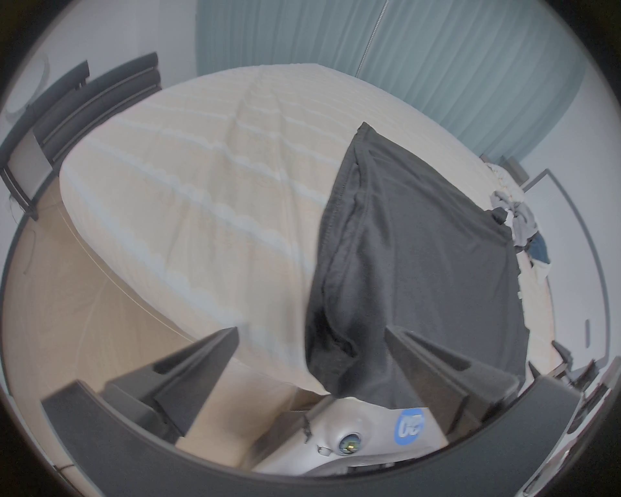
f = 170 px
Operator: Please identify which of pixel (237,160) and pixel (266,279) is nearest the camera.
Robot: pixel (266,279)
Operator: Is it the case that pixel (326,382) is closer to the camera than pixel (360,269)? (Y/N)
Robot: Y
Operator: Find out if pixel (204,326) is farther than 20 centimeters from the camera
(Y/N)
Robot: N
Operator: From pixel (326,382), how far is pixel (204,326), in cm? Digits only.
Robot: 10.8
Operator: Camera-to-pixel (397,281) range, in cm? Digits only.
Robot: 15.6
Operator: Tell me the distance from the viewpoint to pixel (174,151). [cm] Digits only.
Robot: 16.4
